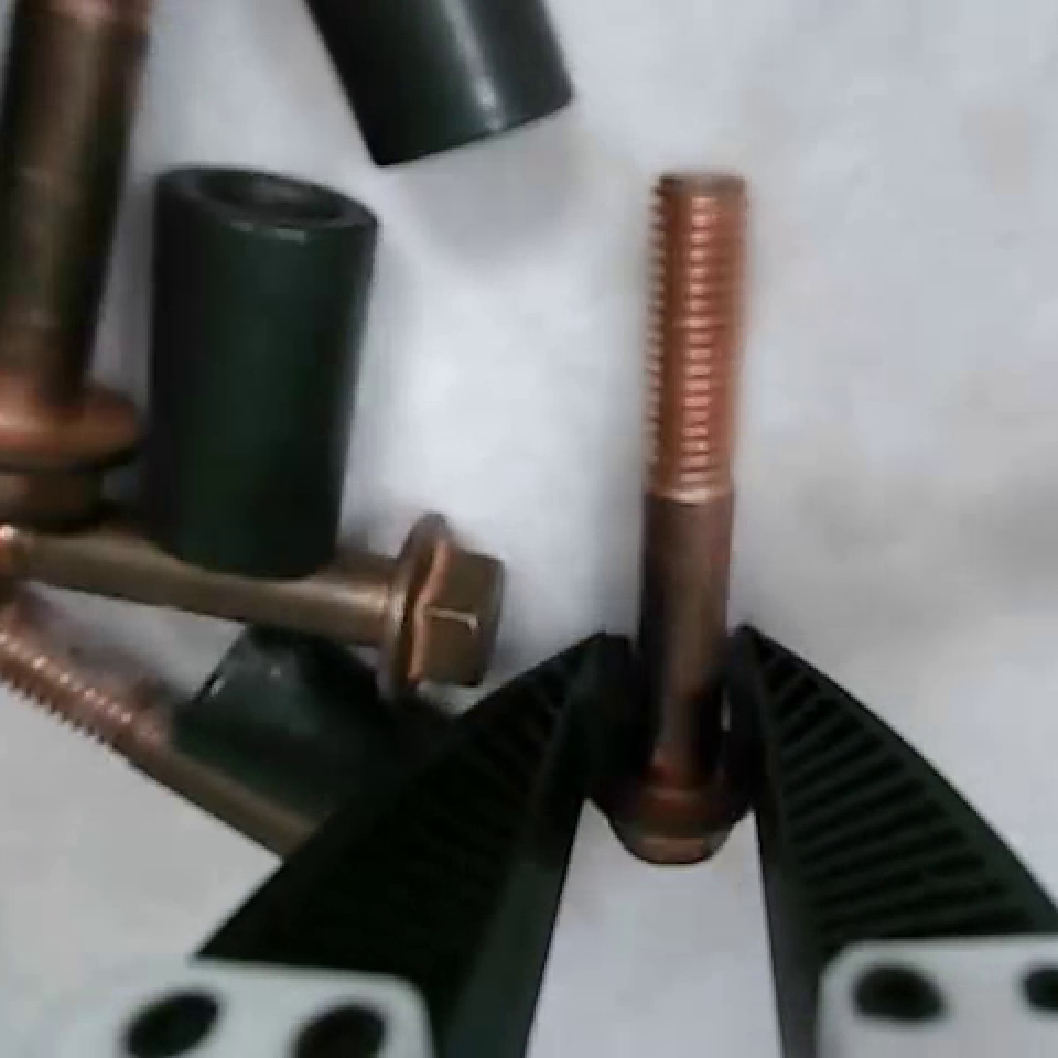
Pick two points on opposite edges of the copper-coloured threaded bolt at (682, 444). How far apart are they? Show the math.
Actual size: about 8.0 cm
Edges: (672, 863), (690, 175)
Size in pixels = sqrt((690 - 672)^2 + (863 - 175)^2) = 688 px
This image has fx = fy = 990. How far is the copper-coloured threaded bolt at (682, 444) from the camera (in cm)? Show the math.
Distance from the camera = focal length * actual size / size in pixels = 990 * 8.0 / 688 = 11.5 cm
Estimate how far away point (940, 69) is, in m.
0.097
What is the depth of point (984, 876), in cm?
9.0
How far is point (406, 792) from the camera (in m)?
0.102
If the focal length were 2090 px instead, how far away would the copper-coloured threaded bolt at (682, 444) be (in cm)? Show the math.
Distance from the camera = focal length * actual size / size in pixels = 2090 * 8.0 / 688 = 24.3 cm
